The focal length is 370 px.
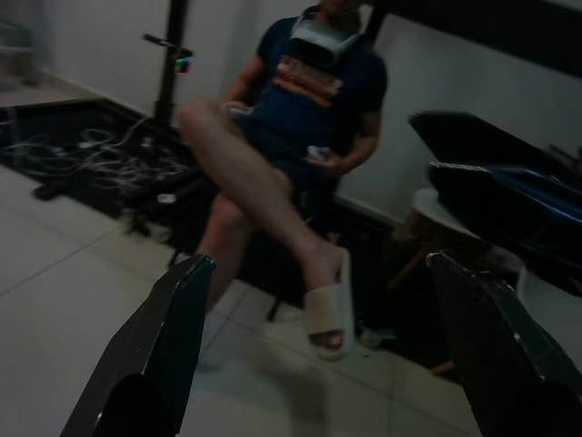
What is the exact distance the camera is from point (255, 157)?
2.651ft

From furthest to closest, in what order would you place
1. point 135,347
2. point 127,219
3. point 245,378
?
point 127,219 → point 245,378 → point 135,347

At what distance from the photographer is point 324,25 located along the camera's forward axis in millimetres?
1069

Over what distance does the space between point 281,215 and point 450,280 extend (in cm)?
71.2

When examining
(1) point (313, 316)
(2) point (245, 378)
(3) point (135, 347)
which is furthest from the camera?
(2) point (245, 378)

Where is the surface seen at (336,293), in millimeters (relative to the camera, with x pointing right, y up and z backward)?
(84, -157, -762)

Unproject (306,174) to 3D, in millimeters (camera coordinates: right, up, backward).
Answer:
(31, 120, -1038)

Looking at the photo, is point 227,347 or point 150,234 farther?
point 150,234

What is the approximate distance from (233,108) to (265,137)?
0.153m

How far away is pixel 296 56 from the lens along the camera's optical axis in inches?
42.44

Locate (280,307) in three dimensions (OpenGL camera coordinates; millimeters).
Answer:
(-52, -306, -1260)

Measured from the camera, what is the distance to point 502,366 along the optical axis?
7.3cm

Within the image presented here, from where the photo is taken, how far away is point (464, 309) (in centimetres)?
8.8

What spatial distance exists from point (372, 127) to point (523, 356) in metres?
1.203

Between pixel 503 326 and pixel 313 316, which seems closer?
pixel 503 326

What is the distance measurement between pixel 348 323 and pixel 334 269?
116 millimetres

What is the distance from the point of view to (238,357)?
103.5cm

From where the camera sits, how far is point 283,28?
1.113 m

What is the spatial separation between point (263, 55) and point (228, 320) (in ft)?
2.795

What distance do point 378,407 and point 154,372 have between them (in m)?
1.123

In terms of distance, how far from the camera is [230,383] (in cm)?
95.8

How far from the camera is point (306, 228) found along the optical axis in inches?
32.23

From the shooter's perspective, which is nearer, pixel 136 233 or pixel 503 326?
pixel 503 326
